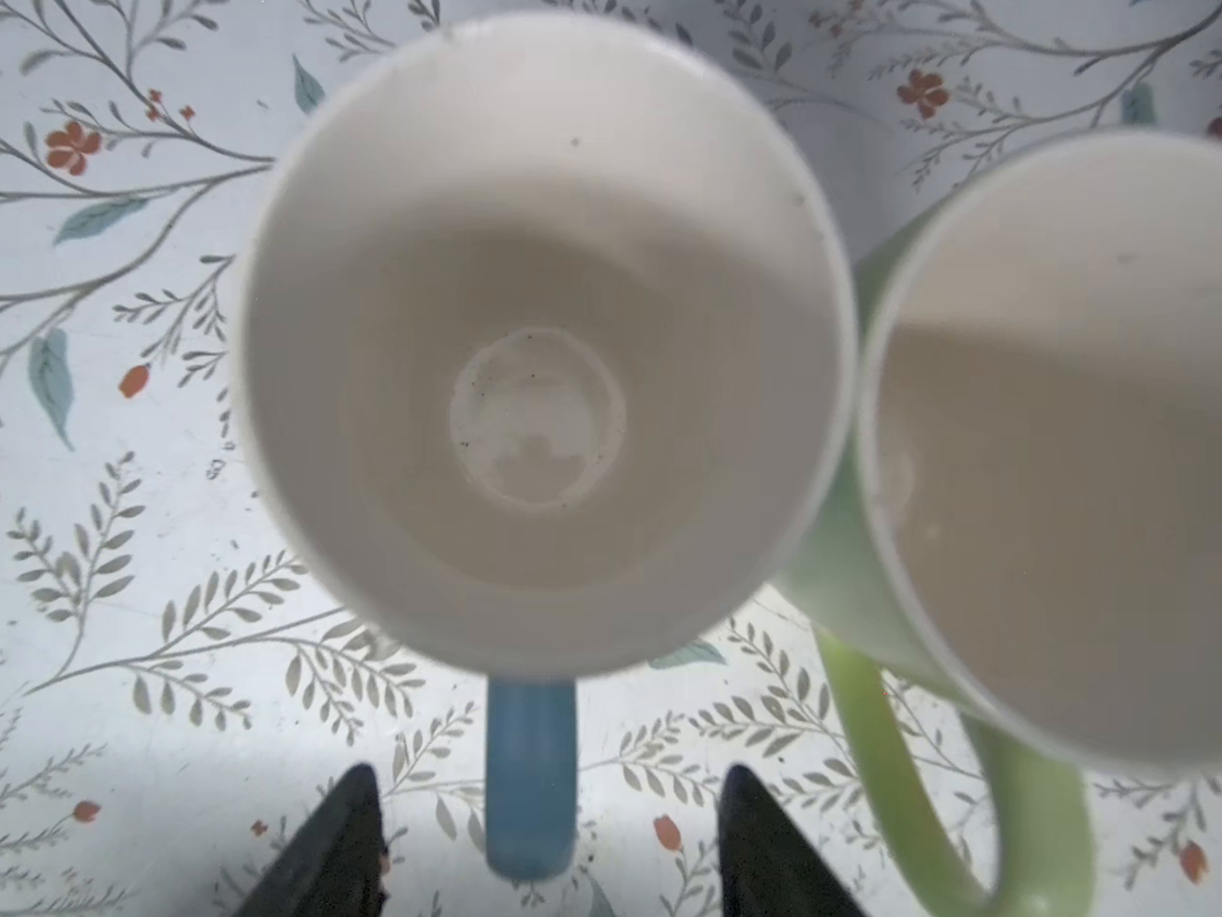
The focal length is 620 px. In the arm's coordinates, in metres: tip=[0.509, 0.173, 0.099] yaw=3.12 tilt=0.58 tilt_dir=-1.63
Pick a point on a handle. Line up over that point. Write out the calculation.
Handle: pixel (532, 714)
Where the gripper would land: (545, 799)
Gap right in the picture ≈ -0.002 m
Gap up in the picture ≈ 0.014 m
Picture right, in the arm's axes = (cos(yaw), sin(yaw)) = (cos(3.12), sin(3.12)) = (-1.000, 0.022)
Picture up, in the arm's axes = (-sin(yaw), cos(yaw)) = (-0.022, -1.000)
Move = gap right × picture right + gap up × picture up = -0.002 × (-1.000, 0.022) + 0.014 × (-0.022, -1.000) = (0.002, -0.014) m
New position = tip + move = (0.509, 0.173) + (0.002, -0.014) = (0.511, 0.159) m
Length of the move = √(0.002² + (-0.014)²) = 0.014 m
Lined up before moving (within 0.02 m)? 0.014 < 0.02, so yes
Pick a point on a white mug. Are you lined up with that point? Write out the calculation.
White mug: pixel (544, 355)
Where the gripper would land: (545, 799)
Gap right in the picture ≈ 0.002 m
Gap up in the picture ≈ 0.084 m
Picture right, in the arm's axes = (cos(yaw), sin(yaw)) = (cos(3.12), sin(3.12)) = (-1.000, 0.022)
Picture up, in the arm's axes = (-sin(yaw), cos(yaw)) = (-0.022, -1.000)
Move = gap right × picture right + gap up × picture up = 0.002 × (-1.000, 0.022) + 0.084 × (-0.022, -1.000) = (-0.004, -0.084) m
New position = tip + move = (0.509, 0.173) + (-0.004, -0.084) = (0.505, 0.089) m
Length of the move = √((-0.004)² + (-0.084)²) = 0.084 m
Lined up (within 0.02 m)? 0.084 ≥ 0.02, so no
